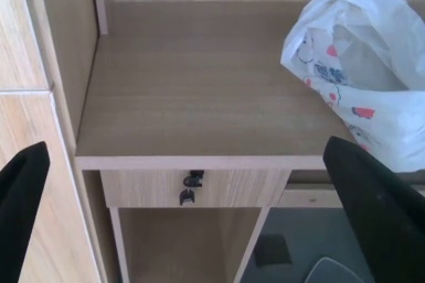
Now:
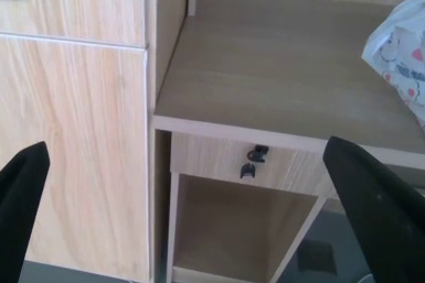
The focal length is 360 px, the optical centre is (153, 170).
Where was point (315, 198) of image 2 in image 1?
[259, 209]
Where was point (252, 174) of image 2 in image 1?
[191, 199]
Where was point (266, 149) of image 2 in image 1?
[201, 173]
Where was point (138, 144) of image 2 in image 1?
[66, 187]
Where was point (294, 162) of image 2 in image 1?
[232, 181]
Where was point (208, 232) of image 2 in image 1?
[161, 249]
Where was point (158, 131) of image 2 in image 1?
[85, 172]
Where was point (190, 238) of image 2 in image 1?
[144, 258]
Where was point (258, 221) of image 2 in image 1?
[210, 228]
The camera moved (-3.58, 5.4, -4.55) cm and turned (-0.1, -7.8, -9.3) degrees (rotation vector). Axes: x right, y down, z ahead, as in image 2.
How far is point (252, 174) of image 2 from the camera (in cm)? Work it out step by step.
Same point in image 1: (191, 199)
Lens distortion: small
Without the rotation = (191, 199) rotated by (0.1, 7.8, 9.3) degrees = (236, 209)
Parallax in y = 209 - 174 = 35 px
Pixels from centre = 209 - 170 = 39 px
Depth = (focal length * move down - pixels from centre * move ahead) / parallax = (360 * 5.4 - 39 * (-4.55)) / 35 = (1944 - (-177.45)) / 35 = 2121.45 / 35 = 60.6 cm
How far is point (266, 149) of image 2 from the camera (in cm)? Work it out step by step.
Same point in image 1: (201, 173)
Lens distortion: small
Without the rotation = (201, 173) rotated by (0.1, 7.8, 9.3) degrees = (251, 184)
Parallax in y = 184 - 149 = 35 px
Pixels from centre = 184 - 170 = 14 px
Depth = (focal length * move down - pixels from centre * move ahead) / parallax = (360 * 5.4 - 14 * (-4.55)) / 35 = (1944 - (-63.7)) / 35 = 2007.7 / 35 = 57.4 cm
